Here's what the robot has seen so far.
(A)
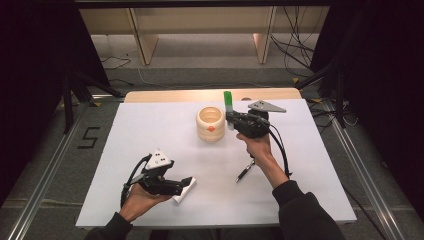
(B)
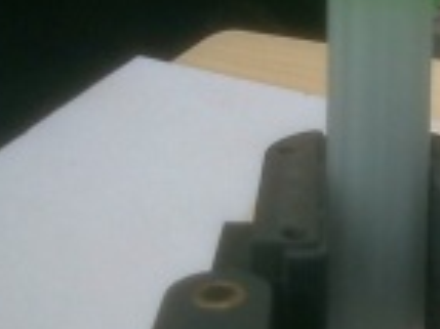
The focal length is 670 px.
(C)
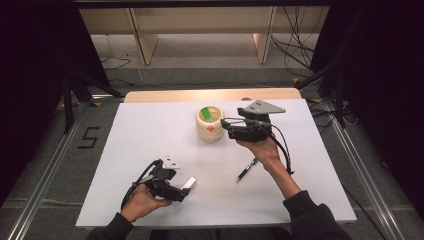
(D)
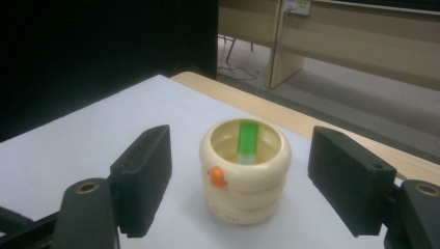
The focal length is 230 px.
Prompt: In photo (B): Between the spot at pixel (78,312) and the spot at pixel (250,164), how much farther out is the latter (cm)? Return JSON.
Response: {"result_cm": 6.1}

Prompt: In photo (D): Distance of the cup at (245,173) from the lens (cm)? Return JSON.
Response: {"result_cm": 21.8}

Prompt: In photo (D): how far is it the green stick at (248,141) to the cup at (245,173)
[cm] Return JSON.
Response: {"result_cm": 6.3}

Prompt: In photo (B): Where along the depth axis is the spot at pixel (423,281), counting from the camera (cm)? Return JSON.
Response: {"result_cm": 8.9}

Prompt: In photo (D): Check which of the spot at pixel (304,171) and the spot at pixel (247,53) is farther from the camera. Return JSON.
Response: {"result": "spot at pixel (247,53)"}

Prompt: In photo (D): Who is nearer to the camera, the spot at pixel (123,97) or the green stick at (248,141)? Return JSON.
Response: {"result": "green stick at (248,141)"}

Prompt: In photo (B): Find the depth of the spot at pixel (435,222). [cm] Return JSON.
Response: {"result_cm": 8.6}

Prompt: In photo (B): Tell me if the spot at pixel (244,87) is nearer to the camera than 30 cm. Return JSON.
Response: {"result": false}

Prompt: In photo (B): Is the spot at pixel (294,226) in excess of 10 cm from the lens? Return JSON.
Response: {"result": false}

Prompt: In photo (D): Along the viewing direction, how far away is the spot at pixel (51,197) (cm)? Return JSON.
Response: {"result_cm": 30.7}

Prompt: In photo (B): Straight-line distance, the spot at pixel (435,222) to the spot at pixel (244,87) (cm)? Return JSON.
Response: {"result_cm": 42.6}

